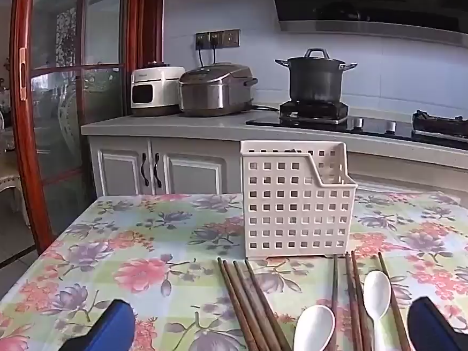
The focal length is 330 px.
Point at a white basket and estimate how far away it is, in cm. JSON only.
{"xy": [298, 187], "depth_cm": 40.9}
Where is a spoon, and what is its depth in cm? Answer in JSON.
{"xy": [316, 325], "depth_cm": 30.8}
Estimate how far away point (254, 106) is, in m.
1.441
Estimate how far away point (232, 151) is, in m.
1.027
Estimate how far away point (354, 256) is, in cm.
44.8
